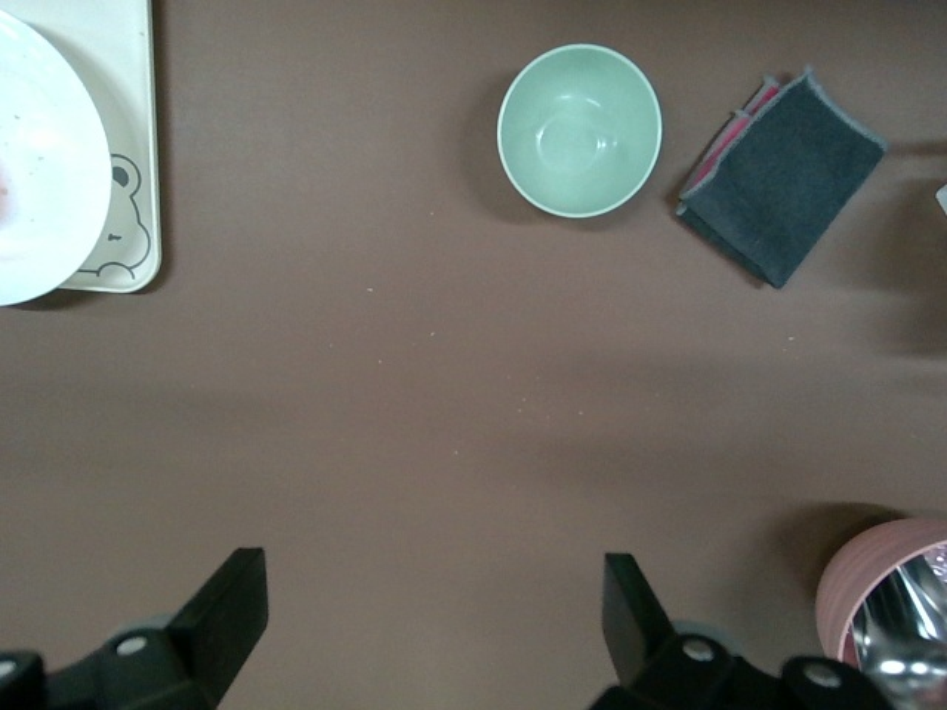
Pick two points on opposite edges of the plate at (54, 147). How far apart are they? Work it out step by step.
Actual size ≈ 18.5 cm
Edge pixels: (55, 49), (55, 287)
Size in pixels = 287 - 49 = 238 px
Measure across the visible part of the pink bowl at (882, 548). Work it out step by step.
Actual size ≈ 13.3 cm
Edge pixels: (821, 642), (911, 519)
Size in pixels = sqrt((911 - 821)^2 + (642 - 519)^2) = 152 px
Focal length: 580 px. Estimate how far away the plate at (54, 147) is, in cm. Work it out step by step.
Distance from the camera = focal length * actual size / size in pixels = 580 * 18.5 / 238 = 45.1 cm
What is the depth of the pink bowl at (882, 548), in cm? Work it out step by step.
Distance from the camera = focal length * actual size / size in pixels = 580 * 13.3 / 152 = 50.8 cm
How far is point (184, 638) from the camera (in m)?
0.113
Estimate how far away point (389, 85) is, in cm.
45.8
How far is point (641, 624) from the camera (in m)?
0.115
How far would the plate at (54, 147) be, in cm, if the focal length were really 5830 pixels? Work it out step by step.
Distance from the camera = focal length * actual size / size in pixels = 5830 * 18.5 / 238 = 453.2 cm
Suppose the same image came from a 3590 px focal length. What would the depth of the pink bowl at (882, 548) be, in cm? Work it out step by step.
Distance from the camera = focal length * actual size / size in pixels = 3590 * 13.3 / 152 = 314.1 cm
